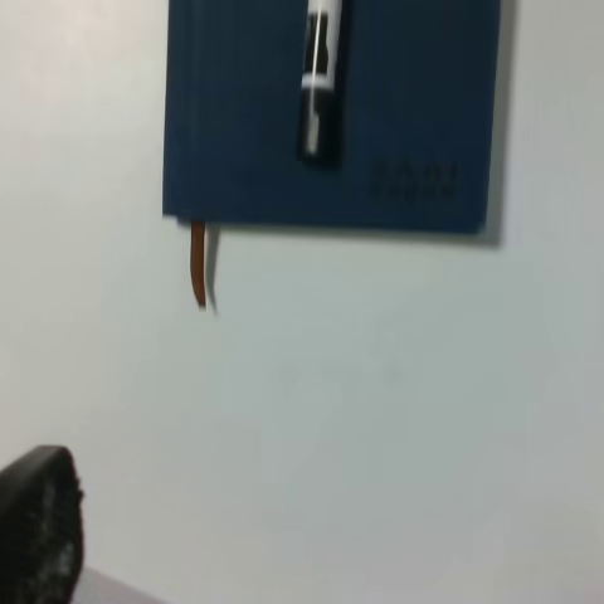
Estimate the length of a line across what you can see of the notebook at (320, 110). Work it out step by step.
Physical size ~ 15.5 cm
Edge pixels: (166, 105), (492, 117)
Size in pixels = sqrt((492 - 166)**2 + (117 - 105)**2) = 326 px
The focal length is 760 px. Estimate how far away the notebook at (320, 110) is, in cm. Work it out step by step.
Distance = focal length * physical size / size in pixels = 760 * 15.5 / 326 = 36.1 cm
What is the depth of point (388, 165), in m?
0.36
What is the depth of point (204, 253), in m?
0.39
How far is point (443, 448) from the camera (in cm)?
38.4
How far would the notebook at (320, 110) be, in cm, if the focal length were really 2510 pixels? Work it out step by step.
Distance = focal length * physical size / size in pixels = 2510 * 15.5 / 326 = 119.3 cm
